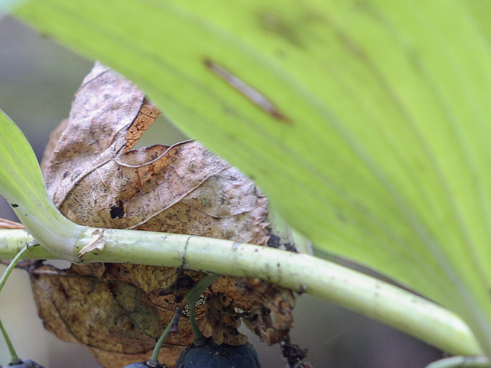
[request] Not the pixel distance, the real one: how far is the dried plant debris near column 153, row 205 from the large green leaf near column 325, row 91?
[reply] About 1.9 inches.
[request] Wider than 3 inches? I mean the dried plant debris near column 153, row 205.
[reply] No
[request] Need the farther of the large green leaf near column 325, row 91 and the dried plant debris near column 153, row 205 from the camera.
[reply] The dried plant debris is further away.
